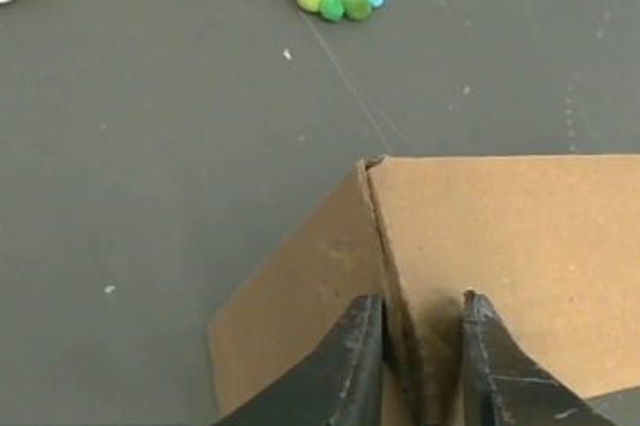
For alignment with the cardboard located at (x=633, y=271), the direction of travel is right.
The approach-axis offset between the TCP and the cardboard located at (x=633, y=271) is 23 mm.
